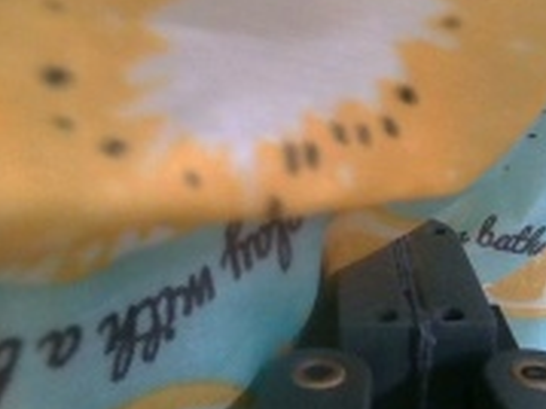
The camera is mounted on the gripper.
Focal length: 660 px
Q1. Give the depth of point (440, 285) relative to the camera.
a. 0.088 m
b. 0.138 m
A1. a

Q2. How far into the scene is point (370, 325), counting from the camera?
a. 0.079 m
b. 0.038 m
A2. a

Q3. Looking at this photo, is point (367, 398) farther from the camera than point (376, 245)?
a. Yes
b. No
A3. b

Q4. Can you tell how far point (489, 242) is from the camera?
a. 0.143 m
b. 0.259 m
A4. a

